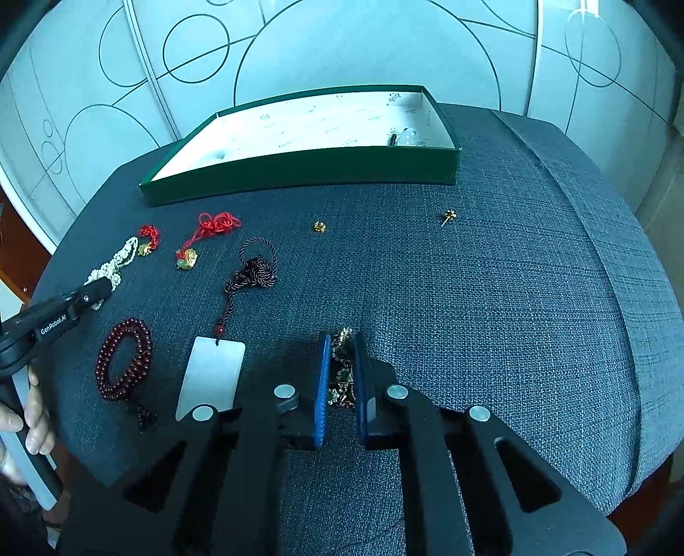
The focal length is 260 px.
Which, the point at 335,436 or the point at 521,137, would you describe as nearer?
the point at 335,436

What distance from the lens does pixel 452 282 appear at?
145 millimetres

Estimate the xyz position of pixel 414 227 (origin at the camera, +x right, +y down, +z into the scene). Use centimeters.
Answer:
(5.0, -3.4, 17.4)

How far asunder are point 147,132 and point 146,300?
524 mm

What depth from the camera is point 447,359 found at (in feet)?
0.39

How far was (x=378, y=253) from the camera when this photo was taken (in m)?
0.16

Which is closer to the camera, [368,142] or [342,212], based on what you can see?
[342,212]

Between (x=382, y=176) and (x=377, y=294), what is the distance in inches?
4.20

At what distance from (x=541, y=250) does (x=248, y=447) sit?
20.2 centimetres

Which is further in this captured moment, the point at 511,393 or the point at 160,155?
the point at 160,155

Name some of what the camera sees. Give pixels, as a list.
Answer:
- gold-green chain [342, 368]

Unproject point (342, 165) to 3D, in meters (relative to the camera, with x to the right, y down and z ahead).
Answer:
(0.000, -0.089, 0.196)

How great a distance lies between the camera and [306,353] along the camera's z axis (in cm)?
13.1

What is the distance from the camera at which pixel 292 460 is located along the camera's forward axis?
0.10 meters

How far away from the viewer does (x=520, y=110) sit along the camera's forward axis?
1.105 ft

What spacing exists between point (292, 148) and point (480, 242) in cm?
22.0

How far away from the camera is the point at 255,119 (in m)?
0.35

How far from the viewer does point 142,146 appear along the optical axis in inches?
17.43
